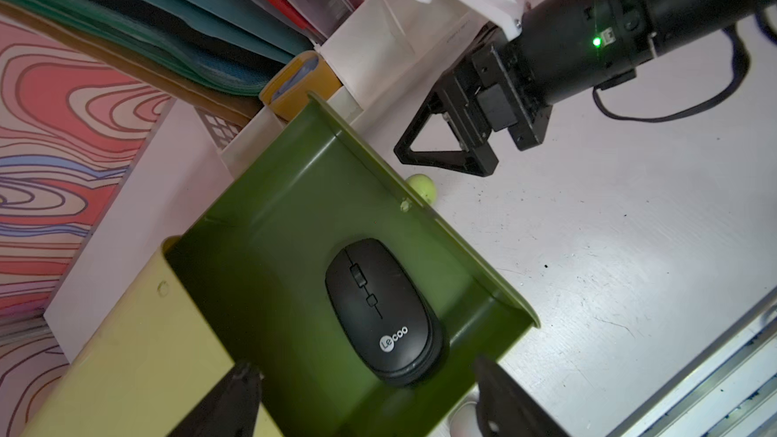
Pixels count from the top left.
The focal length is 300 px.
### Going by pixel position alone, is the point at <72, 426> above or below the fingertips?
In the photo, the point at <72, 426> is below the fingertips.

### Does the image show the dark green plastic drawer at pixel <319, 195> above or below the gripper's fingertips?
In the image, the dark green plastic drawer at pixel <319, 195> is above the gripper's fingertips.

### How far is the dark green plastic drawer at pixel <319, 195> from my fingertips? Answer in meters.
The gap is 0.168 m.

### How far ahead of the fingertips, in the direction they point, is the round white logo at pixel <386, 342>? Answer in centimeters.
Something like 7.2 cm.

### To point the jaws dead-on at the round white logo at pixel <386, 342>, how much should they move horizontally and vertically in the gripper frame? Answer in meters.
Go 0.016 m right and 0.069 m down.

